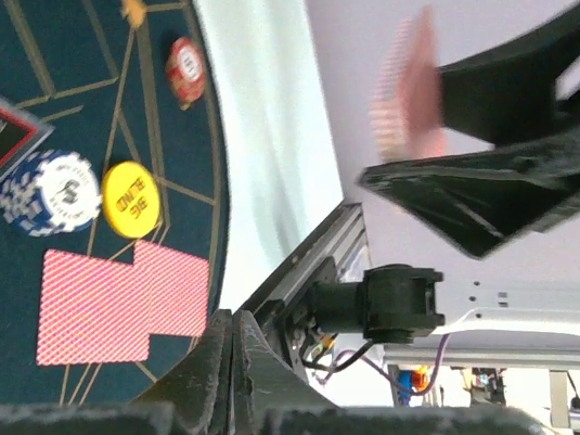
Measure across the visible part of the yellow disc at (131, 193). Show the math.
Physical size ≈ 5.2 cm
Edge pixels: (131, 162), (131, 238)
Size in pixels = 238 - 162 = 76 px
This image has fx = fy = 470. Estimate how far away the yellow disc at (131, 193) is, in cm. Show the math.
Depth = focal length * physical size / size in pixels = 470 * 5.2 / 76 = 32.2 cm
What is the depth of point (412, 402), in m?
0.972
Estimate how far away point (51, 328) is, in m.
0.258
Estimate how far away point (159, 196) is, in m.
0.349
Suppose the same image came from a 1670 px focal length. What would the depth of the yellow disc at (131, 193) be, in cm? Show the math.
Depth = focal length * physical size / size in pixels = 1670 * 5.2 / 76 = 114.3 cm
